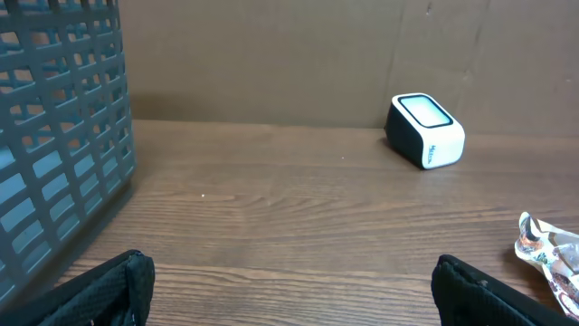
Input: how far is the scanner at pixel (425, 131) away from the gripper tips
Measure in centimetres.
Output: 42.5
